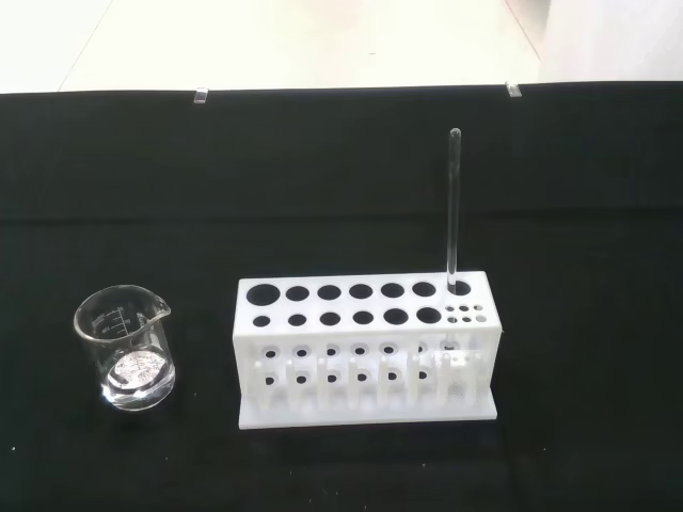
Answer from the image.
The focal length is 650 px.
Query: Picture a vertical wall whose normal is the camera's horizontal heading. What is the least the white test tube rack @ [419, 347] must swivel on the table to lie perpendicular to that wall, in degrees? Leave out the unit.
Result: 89
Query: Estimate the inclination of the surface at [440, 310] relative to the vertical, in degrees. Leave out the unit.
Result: 86
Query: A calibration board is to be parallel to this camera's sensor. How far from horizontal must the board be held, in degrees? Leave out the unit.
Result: 49
